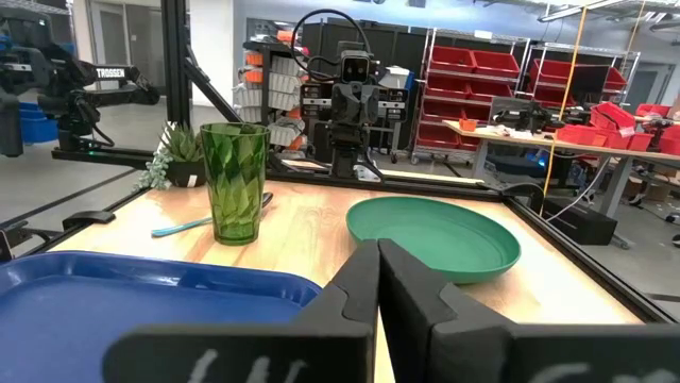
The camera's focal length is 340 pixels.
If you stood in front of the camera facing into its lens, which hand would be on the side of the cup: left or right?
(a) right
(b) left
Answer:
a
Which way should the camera pan to push the cup further from the centre of the view, left or right?
(a) right
(b) left
Answer:
a
